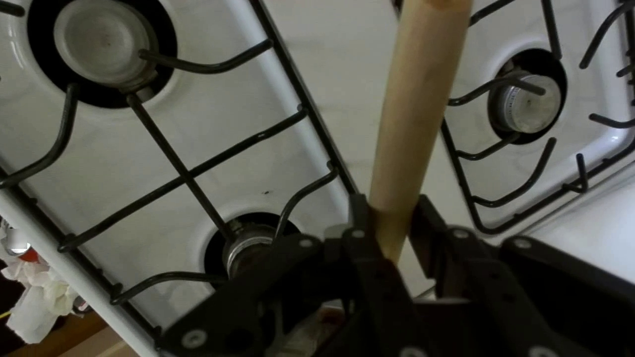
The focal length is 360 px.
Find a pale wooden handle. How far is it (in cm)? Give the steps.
Pixel: (419, 98)
Edges: (380, 122), (437, 134)
Apparent size = √((437 - 380)² + (134 - 122)²) = 58 px
Physical size ≈ 2.0 cm
Depth = focal length × physical size / apparent size = 360 × 2.0 / 58 = 12.4 cm
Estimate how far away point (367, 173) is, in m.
0.342
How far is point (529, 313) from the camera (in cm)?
8.1
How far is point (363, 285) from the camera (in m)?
0.092
